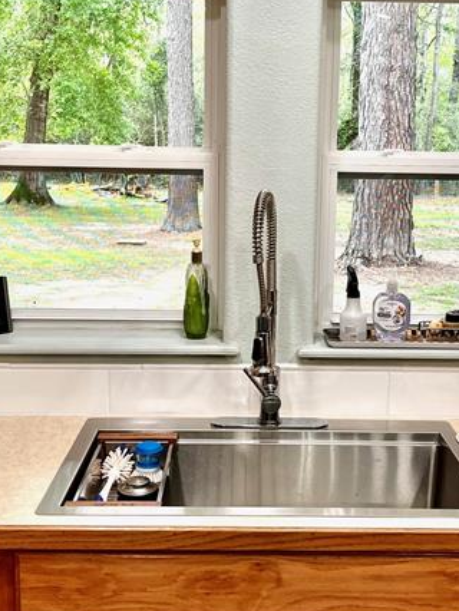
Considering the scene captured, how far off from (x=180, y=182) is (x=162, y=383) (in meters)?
0.53

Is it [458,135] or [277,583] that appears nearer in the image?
[277,583]

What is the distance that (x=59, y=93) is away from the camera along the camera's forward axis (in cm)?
219

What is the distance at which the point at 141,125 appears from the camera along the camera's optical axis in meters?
2.20

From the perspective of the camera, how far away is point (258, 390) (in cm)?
204

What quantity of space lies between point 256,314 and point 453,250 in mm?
583

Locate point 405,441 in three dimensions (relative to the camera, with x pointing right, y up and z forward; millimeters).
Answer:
(404, -311, 1981)

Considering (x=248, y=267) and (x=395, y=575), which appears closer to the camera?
(x=395, y=575)

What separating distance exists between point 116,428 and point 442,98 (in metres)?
1.15

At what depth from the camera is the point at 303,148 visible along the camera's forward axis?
2006 mm

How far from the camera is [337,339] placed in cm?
215

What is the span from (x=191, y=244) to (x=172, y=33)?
1.76 feet

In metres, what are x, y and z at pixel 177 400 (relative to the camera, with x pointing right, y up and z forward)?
(-0.13, -0.23, 2.10)

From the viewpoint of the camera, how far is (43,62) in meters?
2.19

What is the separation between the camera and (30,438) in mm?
1932

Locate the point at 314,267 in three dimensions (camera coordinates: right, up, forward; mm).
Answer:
(213, 95, 2142)

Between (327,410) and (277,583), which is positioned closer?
(277,583)

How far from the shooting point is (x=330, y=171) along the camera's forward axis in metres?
2.19

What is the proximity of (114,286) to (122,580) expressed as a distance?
929 mm

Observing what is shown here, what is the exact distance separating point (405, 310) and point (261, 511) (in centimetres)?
80

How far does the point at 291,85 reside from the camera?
1.98 metres
